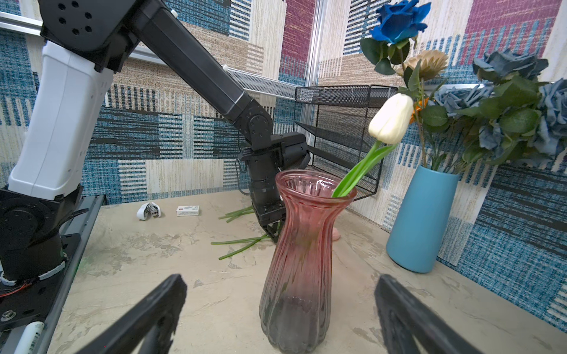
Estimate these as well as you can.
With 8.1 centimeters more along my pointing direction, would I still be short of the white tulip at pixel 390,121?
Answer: Yes.
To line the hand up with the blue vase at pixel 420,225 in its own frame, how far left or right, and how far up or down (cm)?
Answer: 30.0 centimeters to the right; 19.2 centimeters down.
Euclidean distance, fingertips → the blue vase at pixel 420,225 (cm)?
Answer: About 44.5 centimeters.
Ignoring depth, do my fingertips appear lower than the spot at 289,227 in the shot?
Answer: Yes.
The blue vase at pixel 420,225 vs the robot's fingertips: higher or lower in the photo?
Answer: Higher.
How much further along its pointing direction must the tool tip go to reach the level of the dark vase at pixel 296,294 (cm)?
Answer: About 9.7 centimeters.
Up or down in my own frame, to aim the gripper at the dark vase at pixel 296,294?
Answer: Down.
